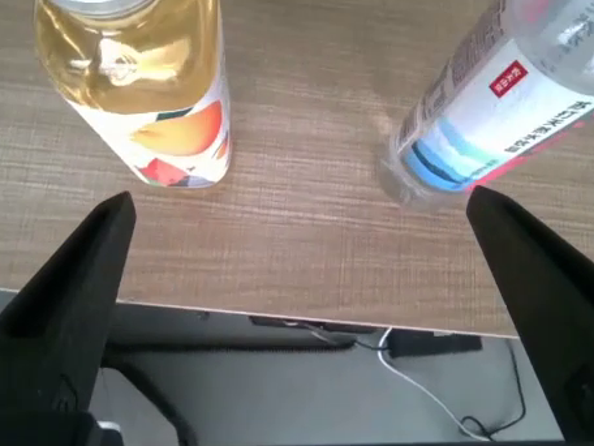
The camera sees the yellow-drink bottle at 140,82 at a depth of 13.6 cm.
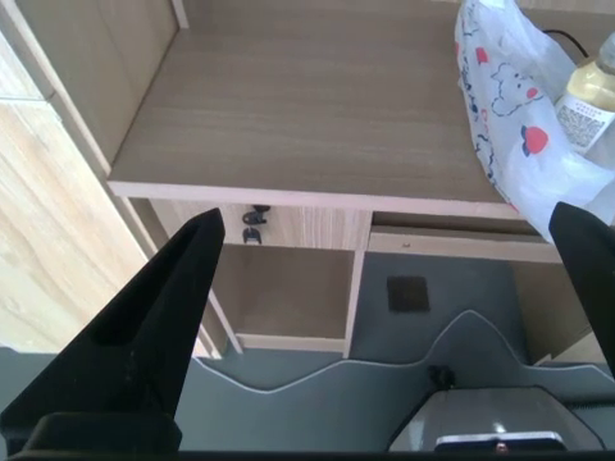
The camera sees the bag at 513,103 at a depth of 41.4 cm.
